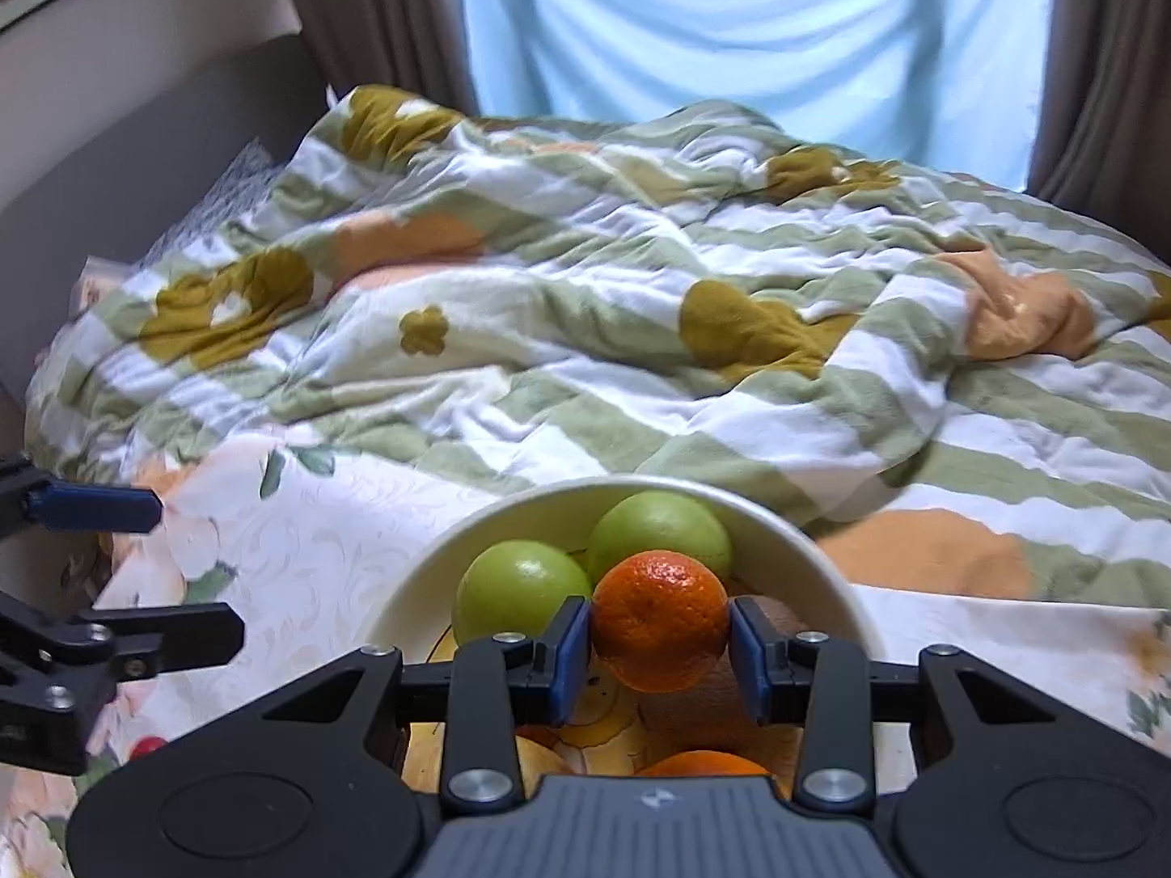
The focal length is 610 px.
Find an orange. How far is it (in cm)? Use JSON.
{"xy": [657, 607], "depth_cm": 12.8}
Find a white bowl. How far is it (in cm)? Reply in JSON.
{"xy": [775, 559], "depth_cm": 21.5}
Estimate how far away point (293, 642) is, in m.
0.24
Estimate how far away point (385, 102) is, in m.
0.83
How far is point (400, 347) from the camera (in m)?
0.63
